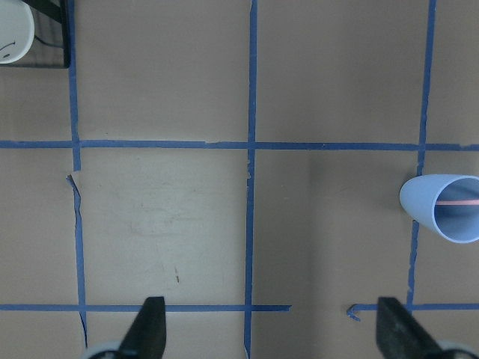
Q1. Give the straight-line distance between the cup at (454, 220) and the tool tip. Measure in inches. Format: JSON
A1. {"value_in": 15.3}

